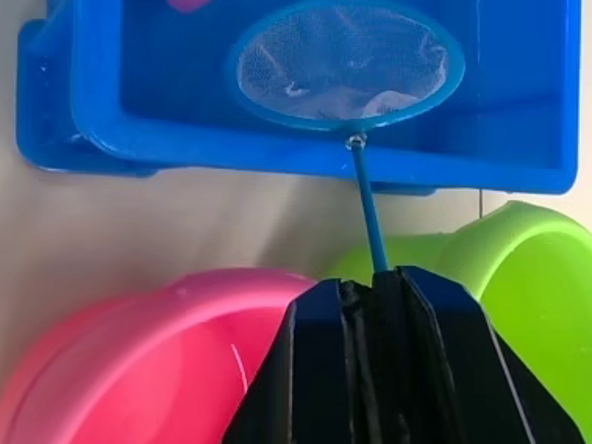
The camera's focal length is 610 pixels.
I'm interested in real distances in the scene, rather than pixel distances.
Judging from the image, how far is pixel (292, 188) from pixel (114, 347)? 11.8 cm.
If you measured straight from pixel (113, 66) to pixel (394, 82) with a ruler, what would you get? 8.1 cm.
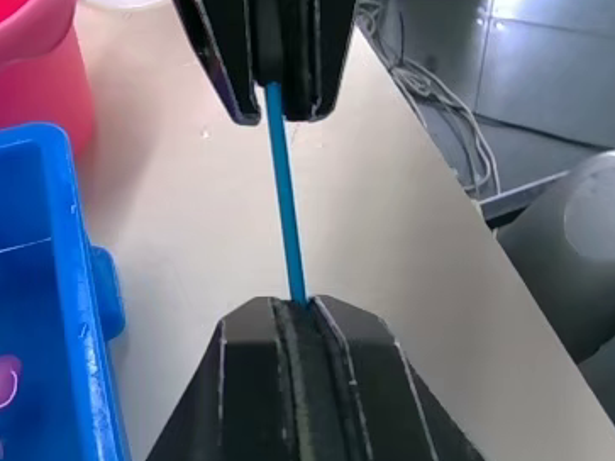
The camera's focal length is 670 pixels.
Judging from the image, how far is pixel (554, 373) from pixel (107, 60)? 26.9 cm.
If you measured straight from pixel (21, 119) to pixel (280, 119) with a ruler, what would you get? 18.8 cm.
